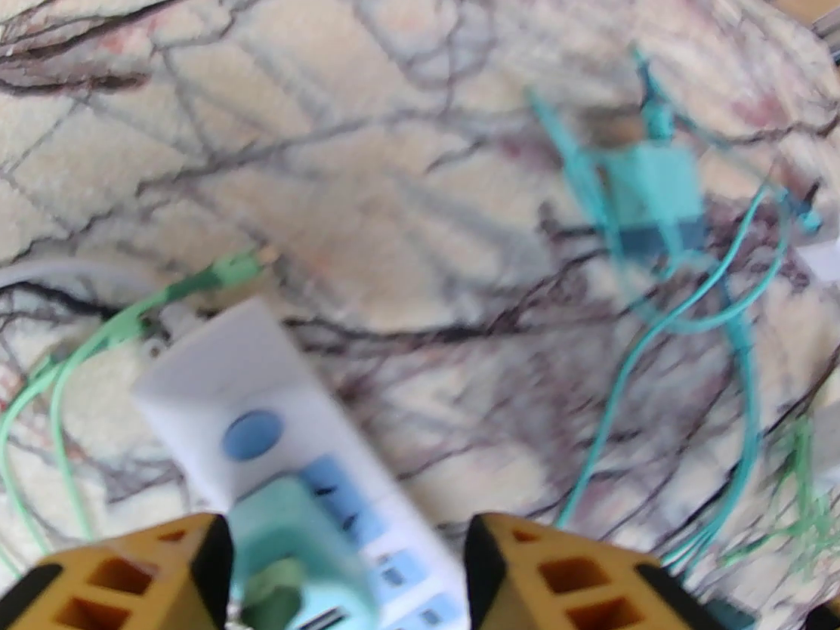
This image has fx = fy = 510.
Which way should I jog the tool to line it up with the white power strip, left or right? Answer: Hmm, left.
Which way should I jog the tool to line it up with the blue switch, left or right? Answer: Hmm, left.
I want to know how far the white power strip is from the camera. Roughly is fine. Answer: It's roughly 145 millimetres from the lens.
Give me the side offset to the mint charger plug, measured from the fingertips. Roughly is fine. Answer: About 8 millimetres left.
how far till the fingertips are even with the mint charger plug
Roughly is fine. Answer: Close to 12 millimetres.
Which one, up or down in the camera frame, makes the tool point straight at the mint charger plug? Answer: That's a move down.
